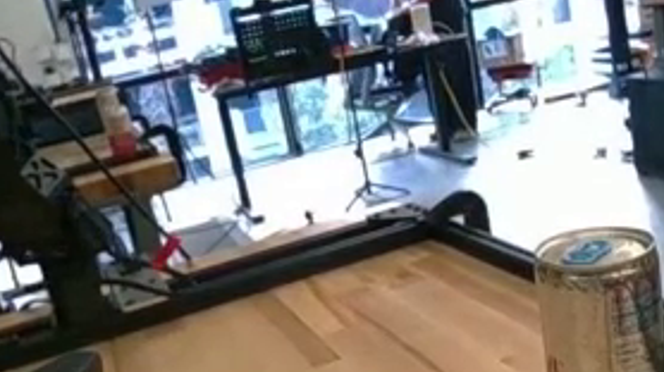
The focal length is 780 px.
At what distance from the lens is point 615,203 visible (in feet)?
11.235

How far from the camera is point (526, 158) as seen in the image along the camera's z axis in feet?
14.218

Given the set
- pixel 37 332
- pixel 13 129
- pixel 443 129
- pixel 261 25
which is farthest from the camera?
pixel 443 129

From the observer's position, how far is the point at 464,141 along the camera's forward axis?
4650 mm

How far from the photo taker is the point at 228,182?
4.089 m

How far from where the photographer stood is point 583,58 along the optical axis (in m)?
4.745

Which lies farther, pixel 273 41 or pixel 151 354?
pixel 273 41

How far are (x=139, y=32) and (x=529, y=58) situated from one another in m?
2.236

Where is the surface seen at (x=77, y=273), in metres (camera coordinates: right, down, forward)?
(-0.236, 0.082, 0.714)

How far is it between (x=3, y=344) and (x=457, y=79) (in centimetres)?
380.6

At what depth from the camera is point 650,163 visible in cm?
354.5

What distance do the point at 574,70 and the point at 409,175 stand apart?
1.318m

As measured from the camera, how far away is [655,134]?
3.476m

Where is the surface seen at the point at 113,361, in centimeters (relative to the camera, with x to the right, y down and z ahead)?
(-19.6, 15.8, 68.3)

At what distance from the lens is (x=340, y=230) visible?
86.4 centimetres

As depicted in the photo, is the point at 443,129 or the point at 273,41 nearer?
the point at 273,41

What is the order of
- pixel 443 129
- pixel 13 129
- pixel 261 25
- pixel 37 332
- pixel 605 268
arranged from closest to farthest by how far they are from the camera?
pixel 605 268 → pixel 13 129 → pixel 37 332 → pixel 261 25 → pixel 443 129

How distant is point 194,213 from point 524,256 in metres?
3.100

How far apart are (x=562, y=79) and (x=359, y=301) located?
4326mm

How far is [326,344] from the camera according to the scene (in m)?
0.627

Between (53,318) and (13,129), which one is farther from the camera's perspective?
(53,318)

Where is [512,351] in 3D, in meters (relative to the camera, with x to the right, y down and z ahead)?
(0.129, 0.120, 0.549)

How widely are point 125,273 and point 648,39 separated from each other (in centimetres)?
403.7
